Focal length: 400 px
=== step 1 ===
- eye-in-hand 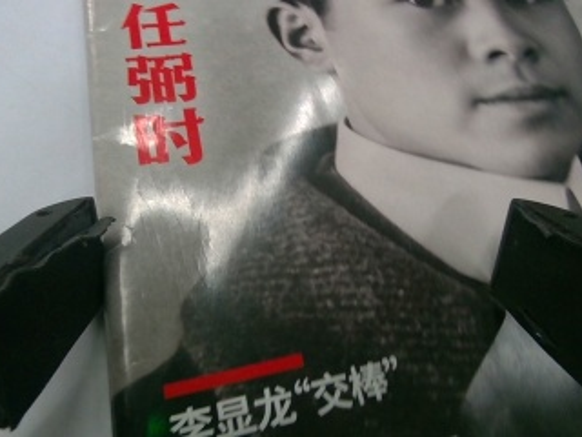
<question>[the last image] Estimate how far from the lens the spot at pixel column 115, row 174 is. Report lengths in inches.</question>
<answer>3.7 inches</answer>
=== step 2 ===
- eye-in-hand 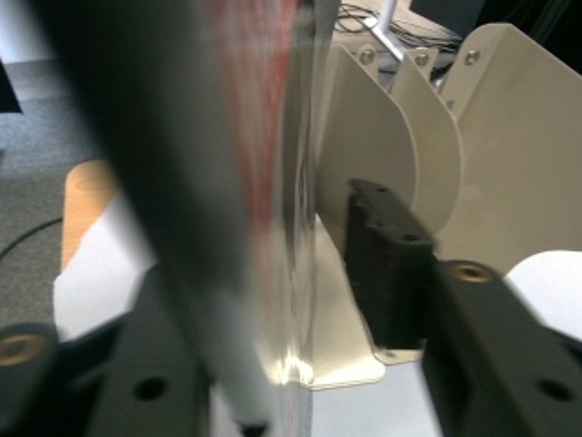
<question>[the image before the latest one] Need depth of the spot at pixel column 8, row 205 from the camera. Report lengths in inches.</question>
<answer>4.0 inches</answer>
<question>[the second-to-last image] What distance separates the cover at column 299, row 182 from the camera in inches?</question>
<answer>3.9 inches</answer>
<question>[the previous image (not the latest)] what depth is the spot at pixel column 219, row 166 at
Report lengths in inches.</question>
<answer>3.8 inches</answer>
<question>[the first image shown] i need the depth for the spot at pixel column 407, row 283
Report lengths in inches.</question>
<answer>3.6 inches</answer>
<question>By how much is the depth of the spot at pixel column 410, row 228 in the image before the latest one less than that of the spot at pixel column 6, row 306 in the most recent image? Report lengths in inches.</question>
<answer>32.6 inches</answer>
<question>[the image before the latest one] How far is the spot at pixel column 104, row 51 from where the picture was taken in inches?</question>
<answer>4.1 inches</answer>
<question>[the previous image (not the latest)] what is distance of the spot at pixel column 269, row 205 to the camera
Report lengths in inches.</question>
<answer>3.7 inches</answer>
